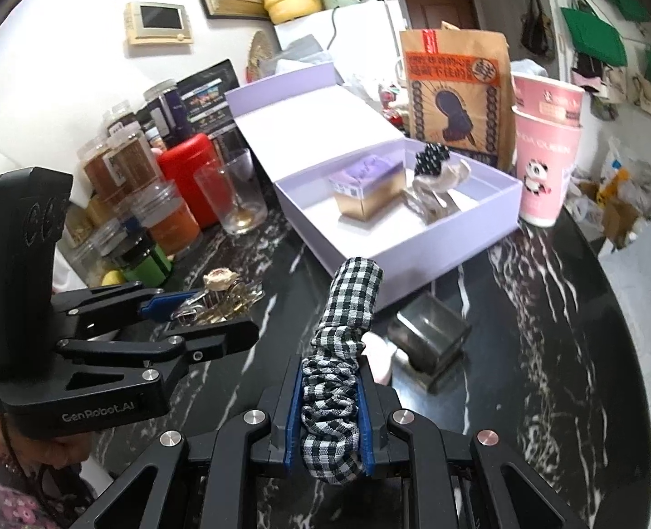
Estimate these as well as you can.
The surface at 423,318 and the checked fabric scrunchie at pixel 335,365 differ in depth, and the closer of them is the checked fabric scrunchie at pixel 335,365.
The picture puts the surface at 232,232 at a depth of 40 cm.
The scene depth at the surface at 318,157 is 38 cm.
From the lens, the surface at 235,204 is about 37 cm away.
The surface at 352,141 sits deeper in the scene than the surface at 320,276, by 11 cm.
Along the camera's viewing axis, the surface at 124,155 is 31 cm out.
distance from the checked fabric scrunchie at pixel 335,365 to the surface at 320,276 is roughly 19 cm
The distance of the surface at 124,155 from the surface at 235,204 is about 20 cm.
